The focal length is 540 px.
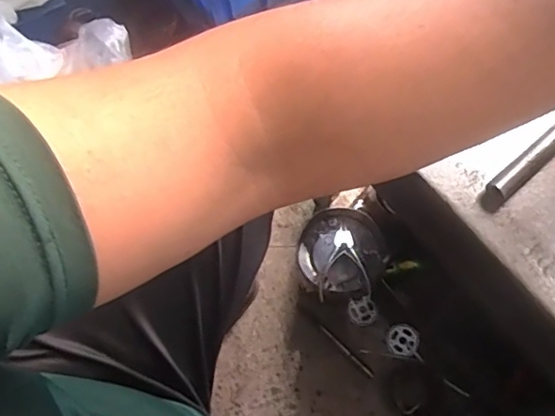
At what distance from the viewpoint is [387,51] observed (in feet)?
0.743

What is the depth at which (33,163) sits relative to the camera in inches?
8.27

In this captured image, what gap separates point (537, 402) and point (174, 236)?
2.368ft

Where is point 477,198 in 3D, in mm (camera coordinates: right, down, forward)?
(188, -9, 496)

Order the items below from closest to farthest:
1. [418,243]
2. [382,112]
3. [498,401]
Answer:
[382,112] → [498,401] → [418,243]

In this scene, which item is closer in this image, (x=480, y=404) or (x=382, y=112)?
(x=382, y=112)

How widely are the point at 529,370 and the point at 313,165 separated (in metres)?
0.679

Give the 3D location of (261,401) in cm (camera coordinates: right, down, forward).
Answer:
(-2.3, 30.3, 86.4)

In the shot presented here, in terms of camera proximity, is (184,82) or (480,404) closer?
(184,82)

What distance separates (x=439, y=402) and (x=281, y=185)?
2.237ft

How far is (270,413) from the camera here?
2.813 ft

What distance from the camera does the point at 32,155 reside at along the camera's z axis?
0.692 ft

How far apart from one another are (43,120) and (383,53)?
141mm

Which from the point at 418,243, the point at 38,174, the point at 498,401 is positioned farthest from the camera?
the point at 418,243

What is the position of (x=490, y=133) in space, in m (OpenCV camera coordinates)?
(0.117, -0.041, 0.288)

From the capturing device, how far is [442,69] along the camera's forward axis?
23.2 centimetres

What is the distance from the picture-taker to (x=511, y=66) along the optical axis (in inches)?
9.46

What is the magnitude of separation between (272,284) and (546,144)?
0.529m

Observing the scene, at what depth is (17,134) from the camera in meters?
0.212

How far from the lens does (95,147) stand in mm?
216

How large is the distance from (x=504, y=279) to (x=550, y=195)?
0.344 m

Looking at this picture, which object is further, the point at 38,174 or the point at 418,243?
the point at 418,243

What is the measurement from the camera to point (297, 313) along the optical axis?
898mm
